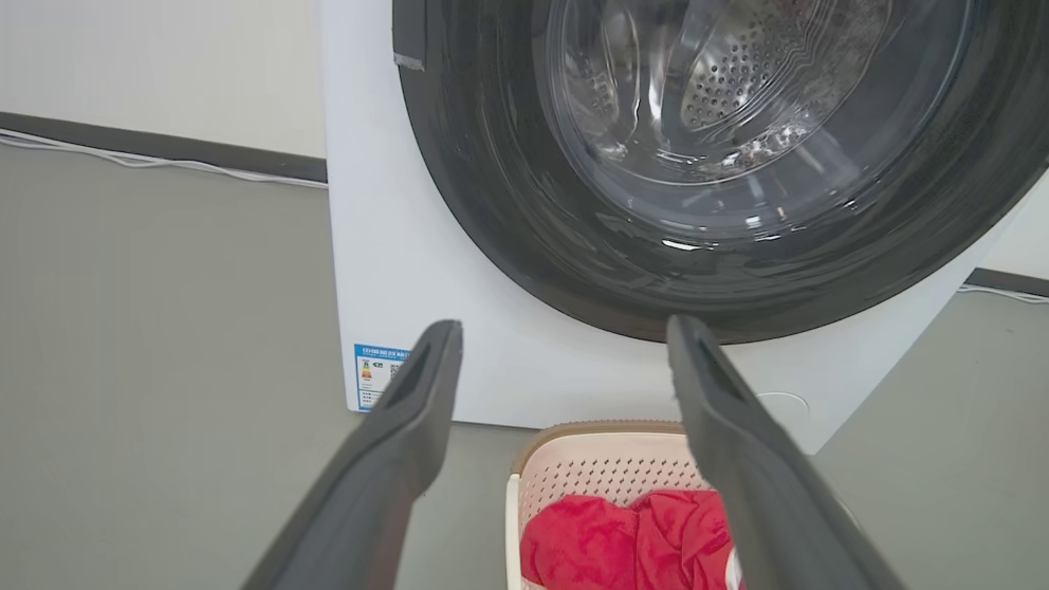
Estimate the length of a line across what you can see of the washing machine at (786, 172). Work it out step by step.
Actual size ~ 55.5 cm
Endpoints: (329, 172), (1043, 172)
Size in the image = 1043 - 329 = 714 px
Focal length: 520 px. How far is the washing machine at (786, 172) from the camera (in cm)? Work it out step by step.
Distance = focal length * actual size / size in the image = 520 * 55.5 / 714 = 40.4 cm
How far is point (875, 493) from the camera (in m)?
0.670
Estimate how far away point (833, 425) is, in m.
0.640
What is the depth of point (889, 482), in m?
0.689
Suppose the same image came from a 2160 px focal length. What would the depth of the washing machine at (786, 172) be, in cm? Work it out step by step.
Distance = focal length * actual size / size in the image = 2160 * 55.5 / 714 = 167.9 cm
